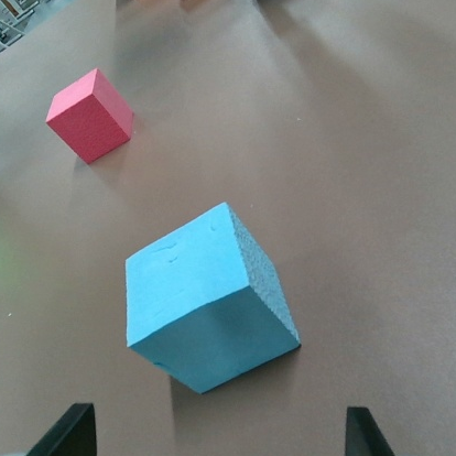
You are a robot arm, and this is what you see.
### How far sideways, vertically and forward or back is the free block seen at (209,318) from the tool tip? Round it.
1 centimeter to the left, 3 centimeters up and 3 centimeters forward from the fingertips.

